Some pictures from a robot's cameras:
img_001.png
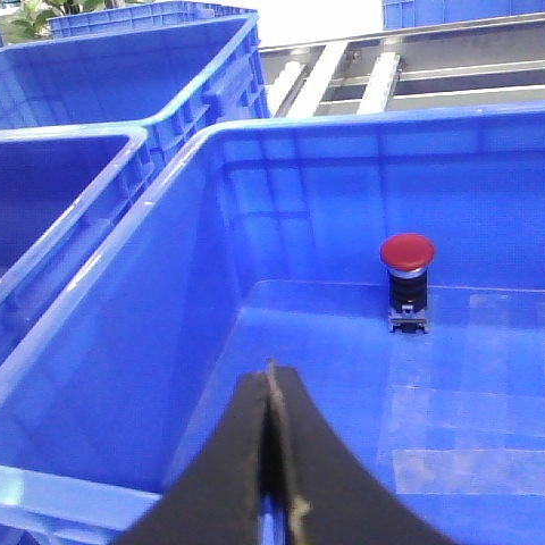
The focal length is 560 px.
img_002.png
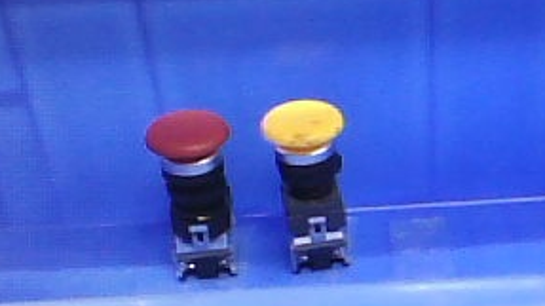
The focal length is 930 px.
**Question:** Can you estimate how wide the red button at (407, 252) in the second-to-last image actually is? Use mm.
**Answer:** 39 millimetres

